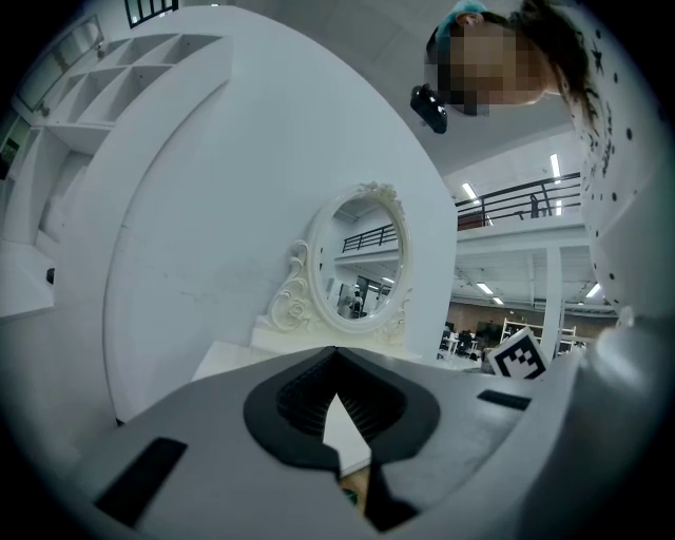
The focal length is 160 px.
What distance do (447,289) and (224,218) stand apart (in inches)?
54.86

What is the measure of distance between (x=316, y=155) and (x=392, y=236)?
538mm

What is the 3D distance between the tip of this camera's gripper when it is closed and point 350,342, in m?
0.579

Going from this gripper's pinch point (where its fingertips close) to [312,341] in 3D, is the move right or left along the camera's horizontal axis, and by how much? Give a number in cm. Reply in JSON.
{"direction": "left", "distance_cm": 9.3}

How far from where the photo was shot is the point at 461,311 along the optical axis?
5.855 metres

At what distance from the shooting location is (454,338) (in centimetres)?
480.1

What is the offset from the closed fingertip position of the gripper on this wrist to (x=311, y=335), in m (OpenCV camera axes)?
(-0.100, 0.187, 0.451)

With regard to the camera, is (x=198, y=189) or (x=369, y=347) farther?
(x=369, y=347)

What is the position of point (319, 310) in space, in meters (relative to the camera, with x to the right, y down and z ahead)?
(-0.064, 0.145, 0.570)

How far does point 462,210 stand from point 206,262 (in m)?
4.544

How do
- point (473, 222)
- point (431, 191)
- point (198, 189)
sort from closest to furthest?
point (198, 189) < point (431, 191) < point (473, 222)

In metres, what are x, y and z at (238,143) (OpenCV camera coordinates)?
(-0.385, -0.503, 0.473)

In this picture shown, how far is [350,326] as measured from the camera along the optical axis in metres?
0.636

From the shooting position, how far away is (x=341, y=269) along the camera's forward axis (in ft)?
2.173

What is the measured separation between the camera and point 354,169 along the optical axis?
693 millimetres

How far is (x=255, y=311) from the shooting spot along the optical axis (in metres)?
0.512

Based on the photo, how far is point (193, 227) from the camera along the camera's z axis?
1.387 feet

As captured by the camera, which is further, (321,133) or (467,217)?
(467,217)

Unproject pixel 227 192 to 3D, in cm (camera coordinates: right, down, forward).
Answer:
(-38.7, -27.9, 46.8)

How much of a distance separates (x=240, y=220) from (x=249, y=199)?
84mm

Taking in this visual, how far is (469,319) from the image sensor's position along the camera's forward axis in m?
5.466

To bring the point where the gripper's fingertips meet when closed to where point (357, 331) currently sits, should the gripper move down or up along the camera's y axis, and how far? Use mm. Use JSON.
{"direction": "down", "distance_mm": 202}

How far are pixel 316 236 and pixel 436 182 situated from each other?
1.135 meters

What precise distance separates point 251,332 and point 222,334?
105mm

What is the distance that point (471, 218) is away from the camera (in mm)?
2772

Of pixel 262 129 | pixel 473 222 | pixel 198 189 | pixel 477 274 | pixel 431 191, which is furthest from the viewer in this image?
pixel 477 274

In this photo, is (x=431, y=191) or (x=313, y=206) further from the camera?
(x=431, y=191)
